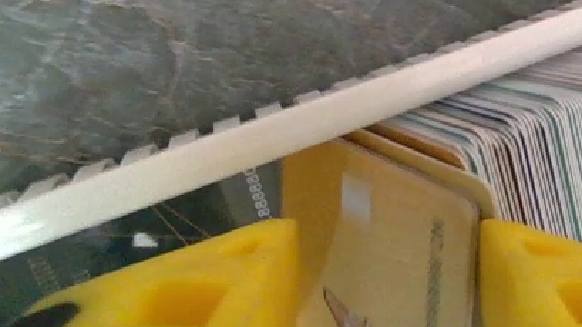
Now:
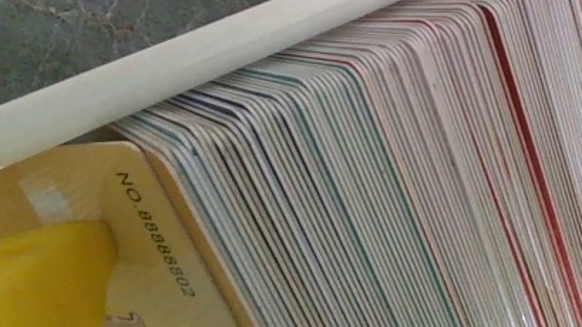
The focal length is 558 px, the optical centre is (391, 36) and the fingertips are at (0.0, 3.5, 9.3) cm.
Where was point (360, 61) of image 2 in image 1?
out of view
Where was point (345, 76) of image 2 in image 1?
out of view
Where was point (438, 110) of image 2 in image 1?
out of view
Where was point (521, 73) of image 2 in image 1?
out of view
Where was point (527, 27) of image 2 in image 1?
out of view
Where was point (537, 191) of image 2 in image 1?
out of view
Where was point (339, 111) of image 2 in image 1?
[581, 127]
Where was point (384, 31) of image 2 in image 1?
out of view
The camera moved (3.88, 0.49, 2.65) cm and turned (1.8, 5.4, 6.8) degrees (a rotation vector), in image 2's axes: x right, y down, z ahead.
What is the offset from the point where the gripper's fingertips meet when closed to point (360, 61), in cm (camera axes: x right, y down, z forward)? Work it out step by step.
In image 1: out of view, so can't triangulate
Depth ≈ 8.2 cm
Right of the camera = (x − centre x) × depth / focal length = (360 − 391) × 8.2 / 558 = -0.5 cm
Down from the camera = (y − centre y) × depth / focal length = (61 − 36) × 8.2 / 558 = 0.4 cm
From the fingertips = (right, down, depth) − fingertips = (-0.5, 0.4, 8.2) − (0.0, 3.5, 9.3) = (-0.5, -3.1, -1.1) cm
Between the fingers? no
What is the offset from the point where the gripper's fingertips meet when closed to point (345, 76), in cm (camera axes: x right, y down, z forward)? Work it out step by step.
In image 1: out of view, so can't triangulate
Depth ≈ 8.1 cm
Right of the camera = (x − centre x) × depth / focal length = (345 − 391) × 8.1 / 558 = -0.7 cm
Down from the camera = (y − centre y) × depth / focal length = (76 − 36) × 8.1 / 558 = 0.6 cm
From the fingertips = (right, down, depth) − fingertips = (-0.7, 0.6, 8.1) − (0.0, 3.5, 9.3) = (-0.7, -2.9, -1.2) cm
Between the fingers? no
